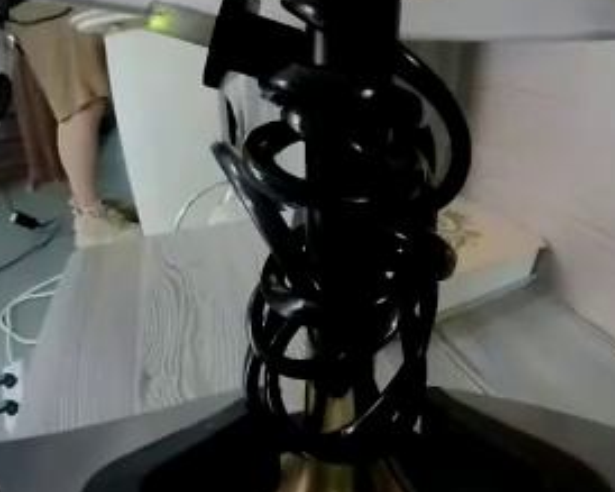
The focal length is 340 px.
Which is nearest the camera out of the point at (548, 398) and the point at (508, 86)? Use a full sentence.
Answer: Measured from the camera, the closer of the point at (548, 398) and the point at (508, 86) is the point at (548, 398).
Please report the distance between the lens and the point at (595, 158). Measure in centimetres. Use a full sentence.
Answer: The point at (595, 158) sits 21.5 centimeters from the camera.
From this vantage point, how far off is the point at (445, 383) (centimetres)? Use a full sentence.
Answer: In this image, the depth of the point at (445, 383) is roughly 22.2 centimeters.
Tell which is farther away: the point at (162, 241) or the point at (180, 135). Use a full sentence.
Answer: Of the pair the point at (162, 241) and the point at (180, 135), the one farther out is the point at (180, 135).
How much distance separates the camera from the point at (584, 165) (centimetres)? Use a full sentence.
Answer: The estimated depth of the point at (584, 165) from the camera is 22.6 centimeters.
dist the point at (548, 398) to the point at (162, 241) (centimetres)? Use a full sentence.
Answer: distance from the point at (548, 398) to the point at (162, 241) is roughly 40.8 centimeters
Give me the direct distance from the point at (508, 86) to the point at (595, 158). Measure in centimetres. Use a full sentence.
Answer: The distance of the point at (508, 86) from the point at (595, 158) is about 11.9 centimeters.
